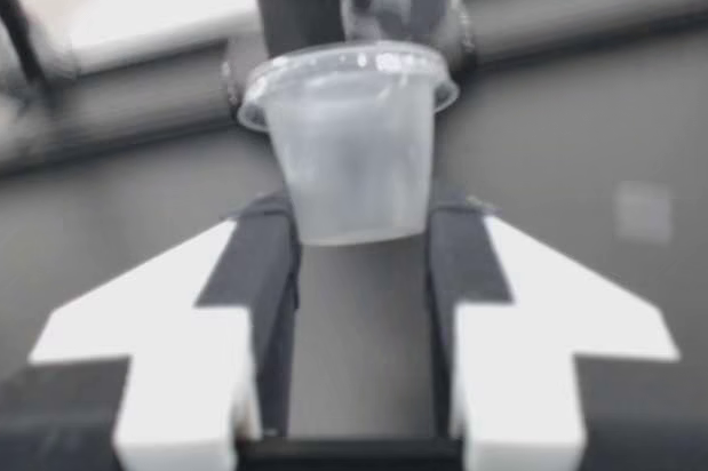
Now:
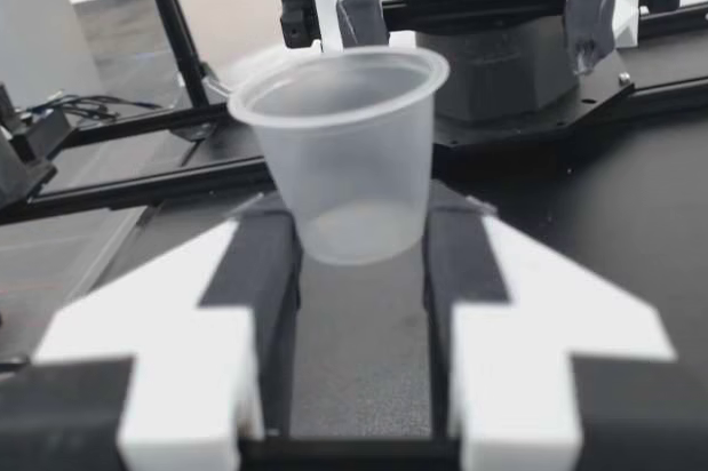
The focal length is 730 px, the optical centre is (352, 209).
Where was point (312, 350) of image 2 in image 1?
hidden
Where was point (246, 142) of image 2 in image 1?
[81, 101]
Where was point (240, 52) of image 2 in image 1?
[72, 2]
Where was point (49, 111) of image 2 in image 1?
out of view
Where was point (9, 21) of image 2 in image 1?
out of view
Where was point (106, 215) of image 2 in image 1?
out of view
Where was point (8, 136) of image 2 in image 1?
out of view
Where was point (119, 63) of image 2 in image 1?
out of view
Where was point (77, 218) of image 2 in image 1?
out of view
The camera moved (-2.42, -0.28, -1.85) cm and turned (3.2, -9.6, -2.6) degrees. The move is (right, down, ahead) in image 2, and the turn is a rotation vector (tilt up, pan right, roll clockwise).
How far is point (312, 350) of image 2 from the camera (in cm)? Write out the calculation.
Same point in image 1: hidden, so can't triangulate
Estimated depth ≈ 42.2 cm
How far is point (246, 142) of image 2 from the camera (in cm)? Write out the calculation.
Same point in image 1: (81, 101)
Lens distortion: small
With the camera's turn undone = (81, 101) rotated by (-3.2, 9.6, 2.6) degrees = (218, 138)
Shift in x = 218 - 246 = -28 px
Pixels from centre = 218 - 352 = -134 px
Depth = (focal length * move right - pixels from centre * move ahead) / shift = (730 * (-2.42) - (-134) * (-1.85)) / (-28) = (-1766.6 - 247.9) / (-28) = -2014.5 / (-28) = 71.9 cm
